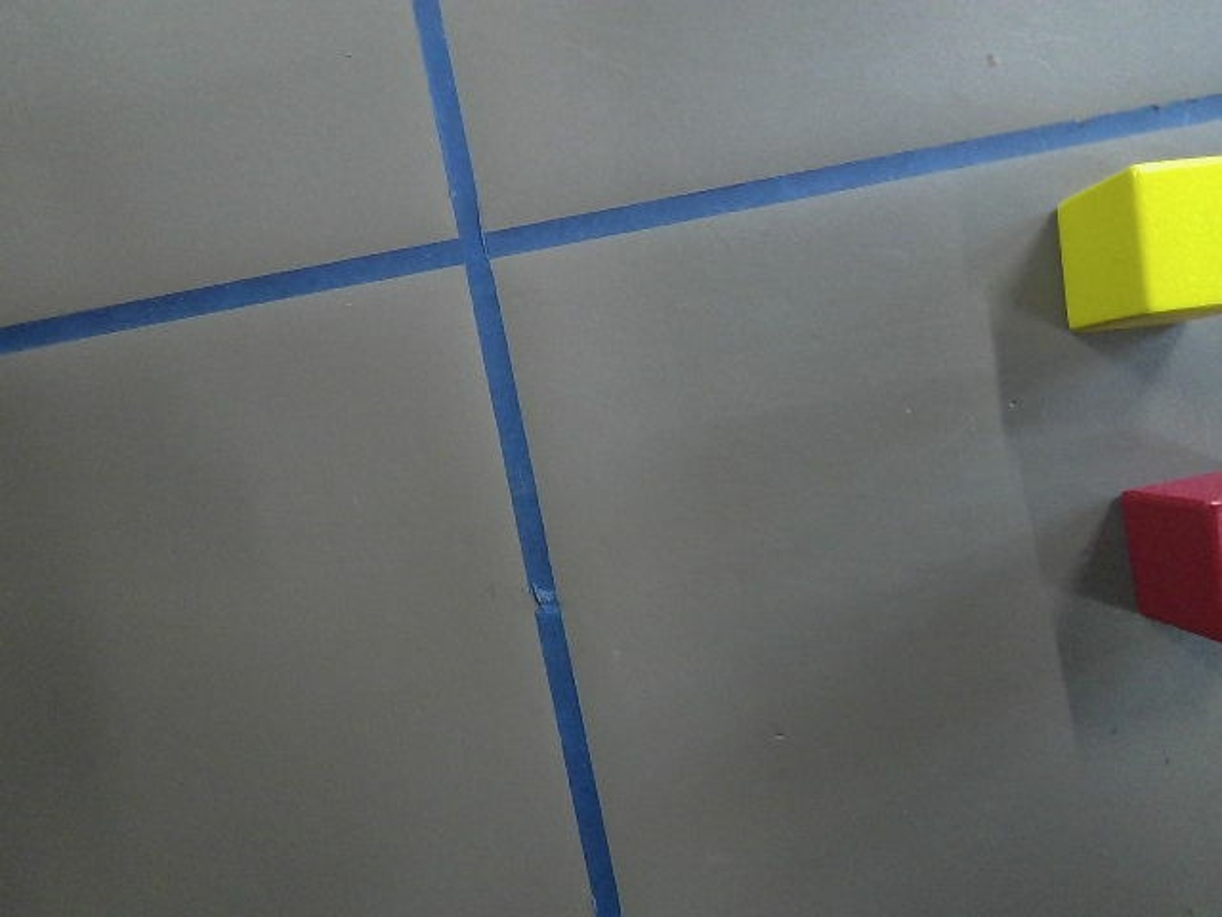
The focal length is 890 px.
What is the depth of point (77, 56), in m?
0.327
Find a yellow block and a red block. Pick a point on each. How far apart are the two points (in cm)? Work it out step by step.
Yellow block: pixel (1142, 230), depth: about 29.0 cm
Red block: pixel (1173, 520), depth: about 31.2 cm
Offset in the image plane: about 9.9 cm
Depth offset = 31.2 - 29.0 = 2.2 cm
Distance = sqrt(offset in the image plane^2 + depth offset^2) = sqrt(9.9^2 + 2.2^2) = 10.1 cm
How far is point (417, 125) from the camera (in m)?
0.331
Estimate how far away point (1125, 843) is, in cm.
34.4
